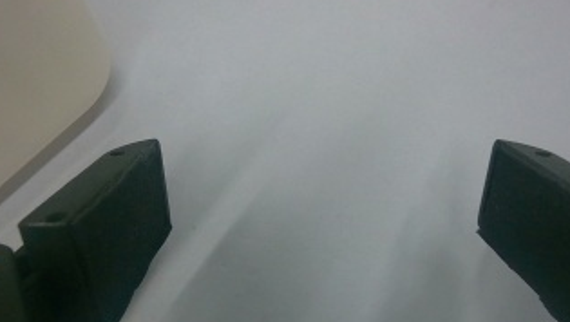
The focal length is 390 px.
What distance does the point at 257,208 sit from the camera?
120 millimetres

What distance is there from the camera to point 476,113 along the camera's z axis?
0.438 feet

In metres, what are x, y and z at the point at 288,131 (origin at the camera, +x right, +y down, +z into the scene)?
(0.001, -0.010, 0.134)

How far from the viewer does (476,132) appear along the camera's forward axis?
130 mm

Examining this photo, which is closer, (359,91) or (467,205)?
(467,205)

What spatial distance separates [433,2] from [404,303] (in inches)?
4.81

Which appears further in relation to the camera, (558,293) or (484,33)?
(484,33)

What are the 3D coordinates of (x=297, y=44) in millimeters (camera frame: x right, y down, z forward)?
(5, -45, 154)

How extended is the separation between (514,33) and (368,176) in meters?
0.088

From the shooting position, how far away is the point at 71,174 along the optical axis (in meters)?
0.129

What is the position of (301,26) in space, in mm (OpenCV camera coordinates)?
(7, -53, 159)

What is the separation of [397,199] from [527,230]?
4.3cm

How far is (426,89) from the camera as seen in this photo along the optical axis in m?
0.140

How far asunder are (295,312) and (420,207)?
0.049 m

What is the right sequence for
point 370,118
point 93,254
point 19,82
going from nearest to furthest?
point 93,254, point 19,82, point 370,118

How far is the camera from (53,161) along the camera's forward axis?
131 mm

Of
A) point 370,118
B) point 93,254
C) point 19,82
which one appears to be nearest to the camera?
point 93,254

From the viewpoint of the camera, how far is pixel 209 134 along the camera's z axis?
135 millimetres

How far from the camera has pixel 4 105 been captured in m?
0.107

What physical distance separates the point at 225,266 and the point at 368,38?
0.331 ft

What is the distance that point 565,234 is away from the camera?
2.80 inches

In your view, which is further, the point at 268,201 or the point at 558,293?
the point at 268,201

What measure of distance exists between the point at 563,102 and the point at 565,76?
1.2 centimetres
